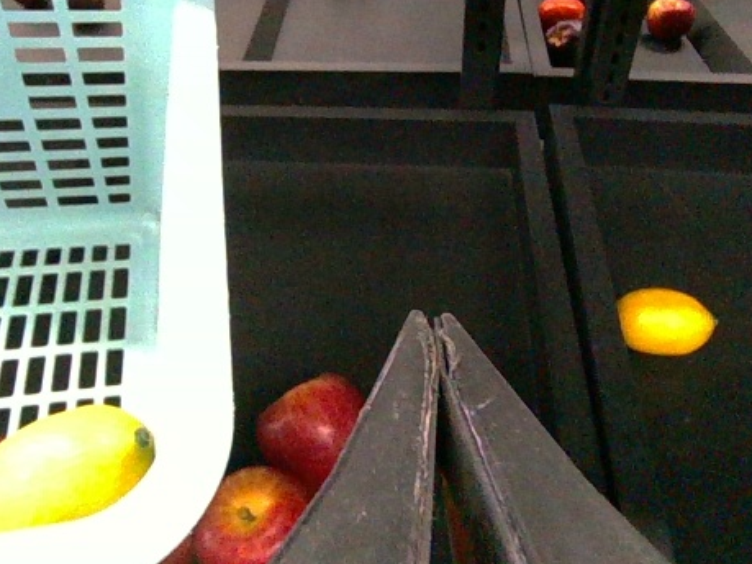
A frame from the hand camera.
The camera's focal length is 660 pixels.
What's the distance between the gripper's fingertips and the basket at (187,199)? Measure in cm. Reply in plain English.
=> It's 13.7 cm.
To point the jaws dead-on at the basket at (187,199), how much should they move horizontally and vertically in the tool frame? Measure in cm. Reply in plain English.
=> Shift 7.1 cm left and 4.1 cm down.
